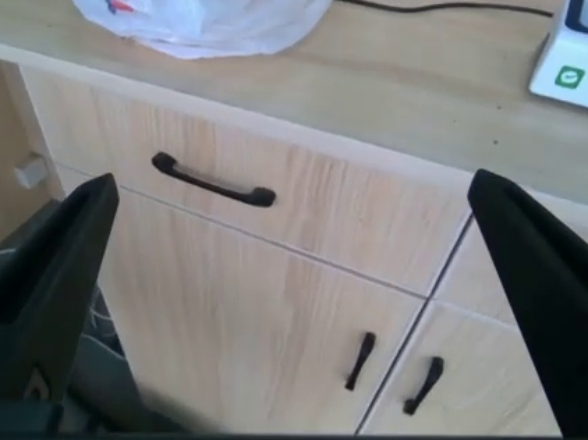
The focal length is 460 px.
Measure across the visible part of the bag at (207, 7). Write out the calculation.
Actual size ≈ 24.6 cm
Edges: (77, 7), (328, 7)
Apparent size = 328 - 77 = 251 px
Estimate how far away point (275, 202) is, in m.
0.433
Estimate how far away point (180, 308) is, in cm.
69.9
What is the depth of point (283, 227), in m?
0.455
